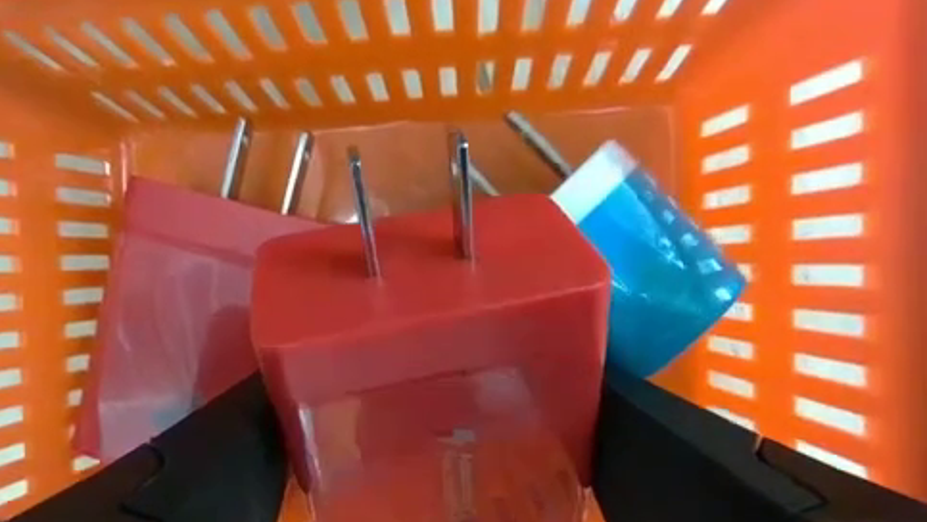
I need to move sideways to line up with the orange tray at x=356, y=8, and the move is 16 mm left.
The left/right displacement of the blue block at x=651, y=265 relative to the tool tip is 33 mm right.
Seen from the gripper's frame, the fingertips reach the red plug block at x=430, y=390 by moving 5 mm left, 15 mm up and 23 mm back.
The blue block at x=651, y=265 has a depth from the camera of 104 mm.
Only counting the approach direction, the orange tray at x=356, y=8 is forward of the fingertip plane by 8 mm.
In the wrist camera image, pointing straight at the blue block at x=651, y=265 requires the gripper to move up.
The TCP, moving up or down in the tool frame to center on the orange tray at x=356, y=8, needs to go 63 mm up.
